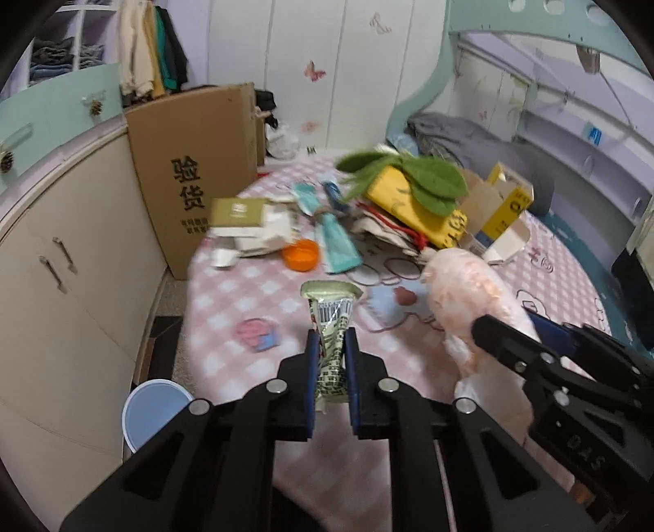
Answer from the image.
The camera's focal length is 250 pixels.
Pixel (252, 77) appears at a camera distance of 1028 millimetres.
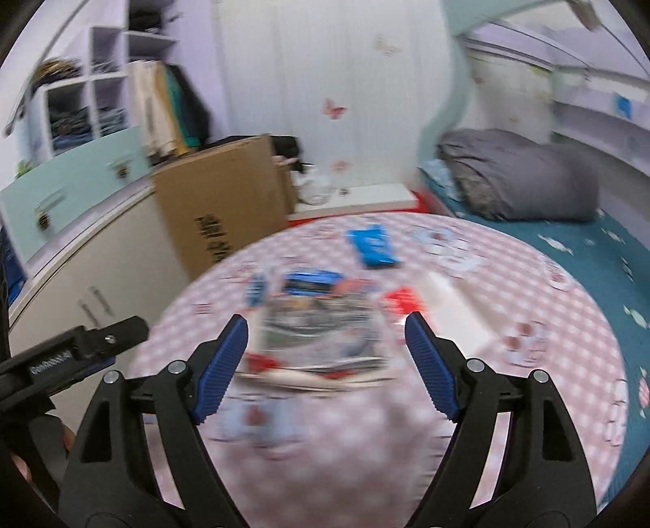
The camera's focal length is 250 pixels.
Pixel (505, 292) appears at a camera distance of 228 millimetres.
